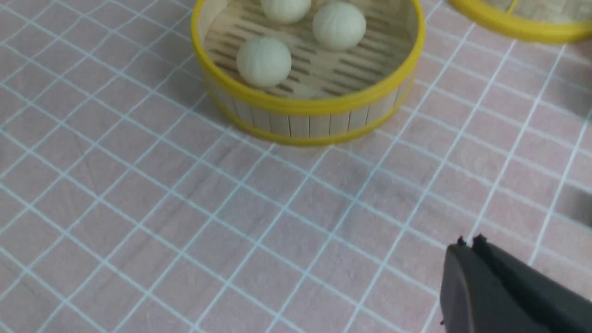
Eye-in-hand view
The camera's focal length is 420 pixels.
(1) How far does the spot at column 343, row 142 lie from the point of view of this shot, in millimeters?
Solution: Its depth is about 400 millimeters.
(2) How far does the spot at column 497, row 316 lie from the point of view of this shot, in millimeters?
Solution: Its depth is about 84 millimeters.
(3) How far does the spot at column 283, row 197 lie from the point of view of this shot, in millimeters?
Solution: Its depth is about 377 millimeters.
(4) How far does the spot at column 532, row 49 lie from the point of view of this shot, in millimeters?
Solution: Its depth is about 448 millimeters.
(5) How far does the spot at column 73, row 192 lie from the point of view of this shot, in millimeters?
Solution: Its depth is about 394 millimeters.
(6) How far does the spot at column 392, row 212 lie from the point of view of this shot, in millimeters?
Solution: Its depth is about 364 millimeters.
